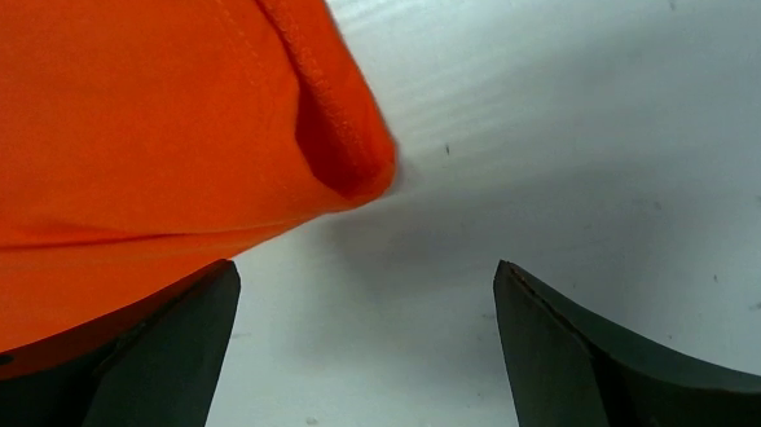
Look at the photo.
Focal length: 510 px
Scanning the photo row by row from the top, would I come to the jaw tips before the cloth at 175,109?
No
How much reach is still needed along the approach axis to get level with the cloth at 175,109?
About 5.9 centimetres
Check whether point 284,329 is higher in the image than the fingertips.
No
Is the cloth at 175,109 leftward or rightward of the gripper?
Left
